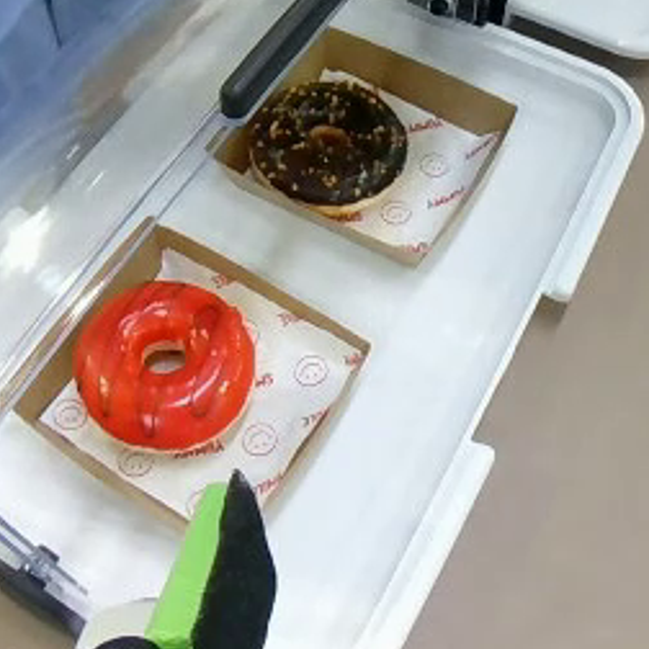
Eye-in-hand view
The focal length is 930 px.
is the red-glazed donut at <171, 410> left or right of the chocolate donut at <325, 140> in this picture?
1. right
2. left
2.
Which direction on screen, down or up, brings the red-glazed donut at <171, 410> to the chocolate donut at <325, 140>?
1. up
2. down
1.
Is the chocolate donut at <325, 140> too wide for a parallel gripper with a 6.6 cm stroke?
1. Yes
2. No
1.
